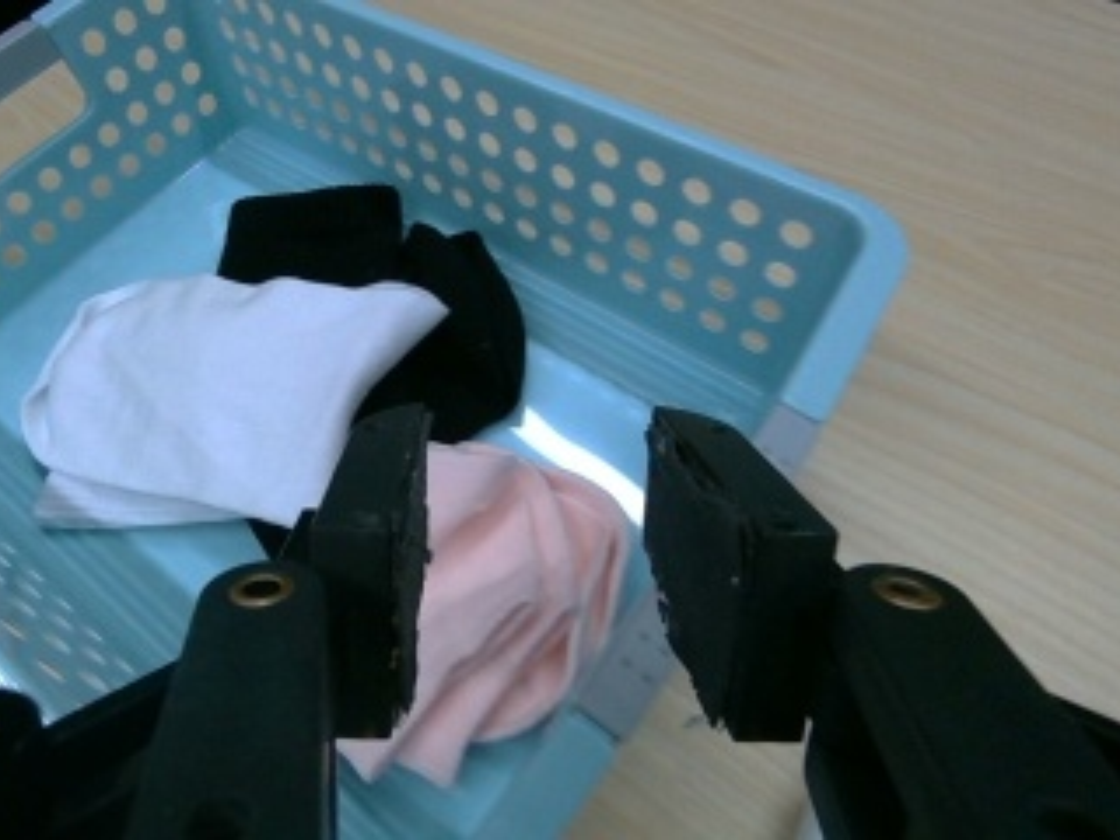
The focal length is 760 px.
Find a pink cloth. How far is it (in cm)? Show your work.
Position in the image: (526, 537)
Edges: (445, 786), (540, 468)
Apparent size = √((540 − 445)² + (786 − 468)²) = 332 px
Physical size ≈ 9.3 cm
Distance from the camera = focal length × physical size / apparent size = 760 × 9.3 / 332 = 21.3 cm
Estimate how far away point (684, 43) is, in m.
0.36
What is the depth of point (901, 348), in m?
0.26
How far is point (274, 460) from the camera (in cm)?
22.4
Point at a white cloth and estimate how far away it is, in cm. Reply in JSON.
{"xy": [208, 376], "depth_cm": 24.0}
